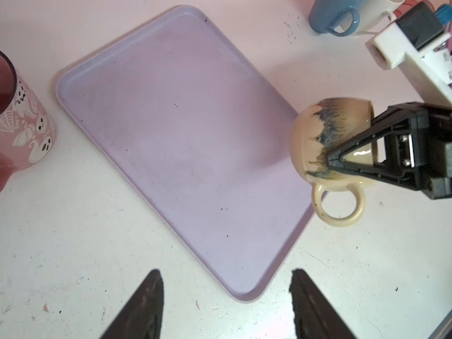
Q1. In a per-half count of items, which half's total, left or right, does the blue mug not add to?
A1. Left

Q2. If a gripper is opened to exactly fit the blue mug and then used on the lilac tray at <170, 100>, would the opening be too narrow or too wide?
A2. Too narrow

Q3. Which one would leave more free room on a small plate if set down on it, the lilac tray at <170, 100> or the blue mug?
A3. The blue mug

